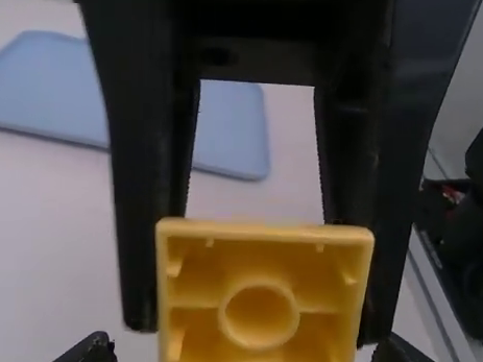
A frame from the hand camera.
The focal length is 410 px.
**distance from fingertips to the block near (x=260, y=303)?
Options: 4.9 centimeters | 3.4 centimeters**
3.4 centimeters

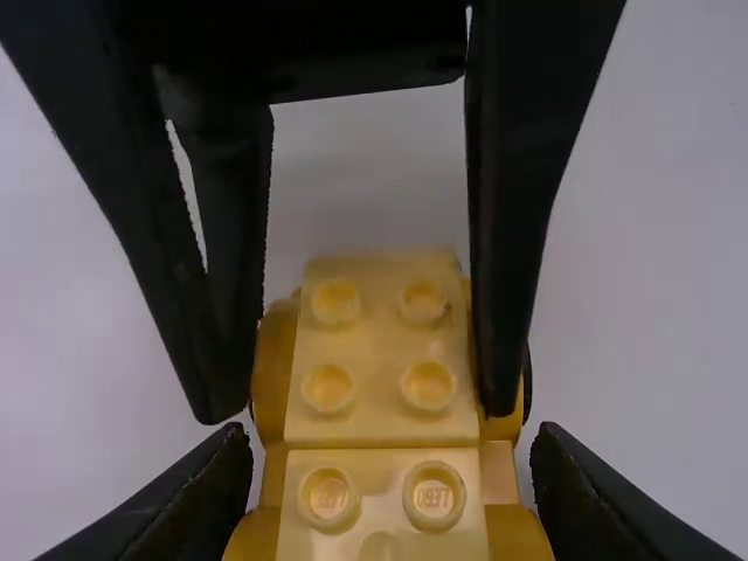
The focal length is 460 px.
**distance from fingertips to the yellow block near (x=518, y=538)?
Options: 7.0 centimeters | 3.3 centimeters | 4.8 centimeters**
3.3 centimeters

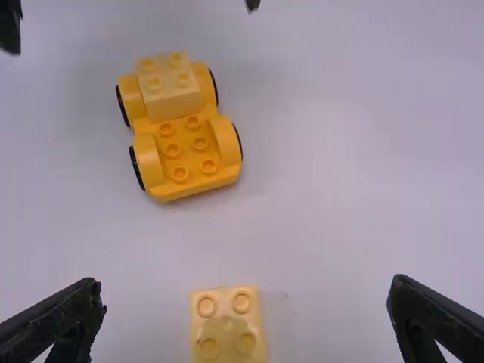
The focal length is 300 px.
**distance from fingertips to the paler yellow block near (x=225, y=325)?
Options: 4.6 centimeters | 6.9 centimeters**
4.6 centimeters

